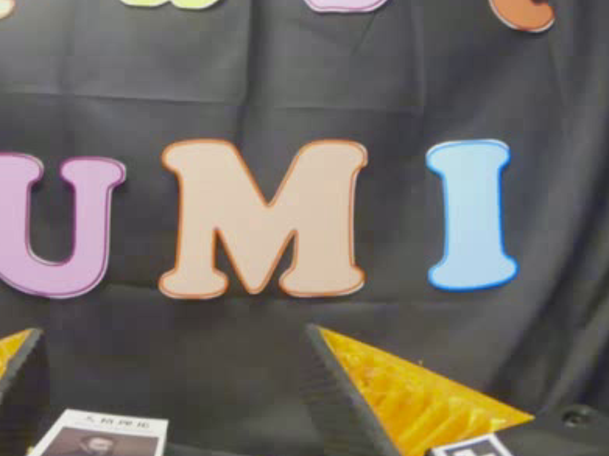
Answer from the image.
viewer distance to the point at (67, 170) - 34.7 in.
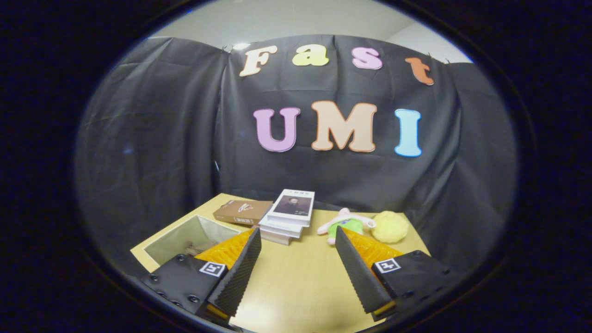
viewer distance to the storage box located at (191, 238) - 14.3 in.
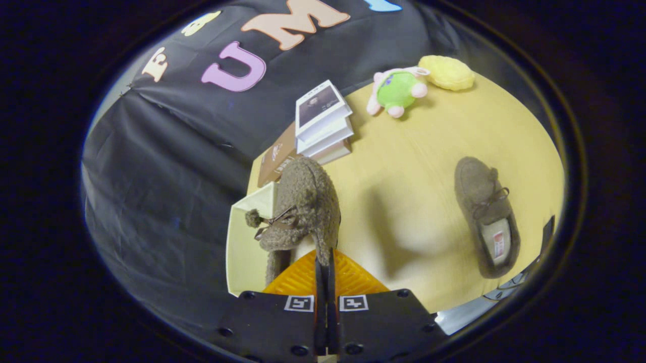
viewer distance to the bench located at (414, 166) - 12.6 in.
